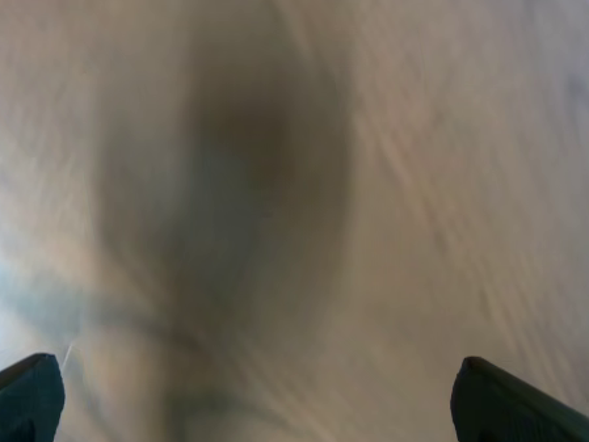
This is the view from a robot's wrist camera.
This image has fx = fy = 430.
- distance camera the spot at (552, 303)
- 0.462 m
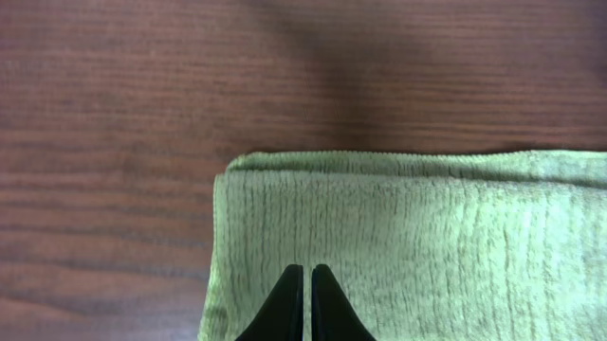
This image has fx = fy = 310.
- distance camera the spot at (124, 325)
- 0.144 m
